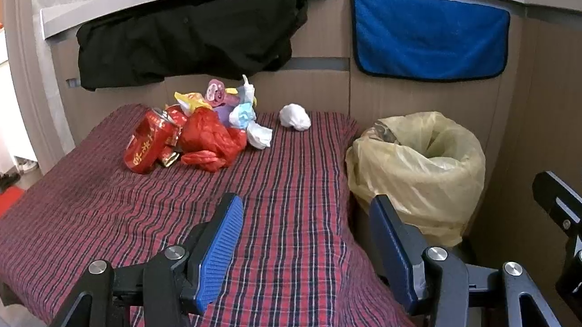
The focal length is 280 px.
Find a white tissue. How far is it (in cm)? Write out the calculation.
Position in the image: (293, 115)
Edge pixels: (279, 112), (310, 121)
Span in pixels = √((310 − 279)² + (121 − 112)²) = 32 px
Physical span ≈ 6.4 cm
Distance from the camera = focal length × physical span ÷ span in pixels = 280 × 6.4 ÷ 32 = 56.0 cm
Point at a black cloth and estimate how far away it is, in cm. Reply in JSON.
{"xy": [232, 32], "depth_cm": 51.1}
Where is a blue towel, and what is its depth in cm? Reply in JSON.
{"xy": [405, 36], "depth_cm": 50.5}
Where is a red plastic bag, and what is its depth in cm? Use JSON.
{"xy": [210, 145], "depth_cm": 39.9}
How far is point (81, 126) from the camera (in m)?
0.714
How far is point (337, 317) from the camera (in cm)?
20.5
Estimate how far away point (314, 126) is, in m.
0.546
